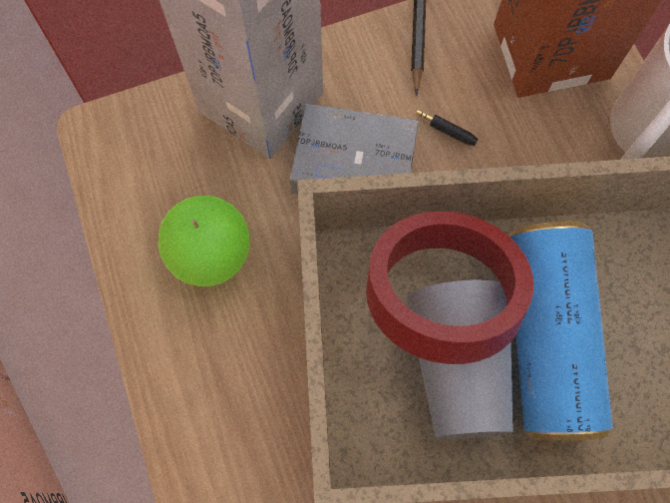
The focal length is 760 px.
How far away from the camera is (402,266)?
21.37 inches

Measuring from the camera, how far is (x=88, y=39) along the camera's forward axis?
607 millimetres

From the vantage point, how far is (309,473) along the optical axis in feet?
1.645

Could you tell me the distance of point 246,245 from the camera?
514mm

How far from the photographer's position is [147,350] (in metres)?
0.527

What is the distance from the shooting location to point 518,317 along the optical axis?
1.422 ft

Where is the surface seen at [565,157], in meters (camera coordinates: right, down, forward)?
(0.173, -0.071, 0.572)

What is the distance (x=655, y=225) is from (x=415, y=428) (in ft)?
0.750

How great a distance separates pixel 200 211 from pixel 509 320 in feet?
0.691

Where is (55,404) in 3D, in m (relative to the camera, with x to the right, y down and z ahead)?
(-0.455, 0.249, 1.217)

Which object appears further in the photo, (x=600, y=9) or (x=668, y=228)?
(x=668, y=228)

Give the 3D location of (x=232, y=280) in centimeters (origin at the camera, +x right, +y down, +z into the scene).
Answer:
(-7.4, 2.1, 54.3)

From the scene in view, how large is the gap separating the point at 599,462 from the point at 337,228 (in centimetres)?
23.6

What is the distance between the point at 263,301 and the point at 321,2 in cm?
25.5

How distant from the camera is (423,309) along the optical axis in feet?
1.571

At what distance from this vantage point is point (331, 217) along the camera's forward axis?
0.527m

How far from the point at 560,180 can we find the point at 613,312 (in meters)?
0.109

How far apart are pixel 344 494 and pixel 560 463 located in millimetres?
161

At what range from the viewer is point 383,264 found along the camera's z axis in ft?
1.485
